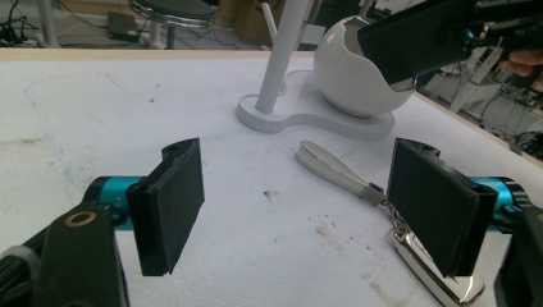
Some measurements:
From where the picture was taken, the case at (350,83) is about 12.6 inches away.
At its longest, the pale strap at (327,164) measures roughly 3.4 inches.
From the pale strap at (327,164) to the case at (350,83) it is 4.6 inches.
From the viewpoint of this photo, the pale strap at (327,164) is 10.1 inches away.
Edge to edge, the pale strap at (327,164) spans 0.8 inches.
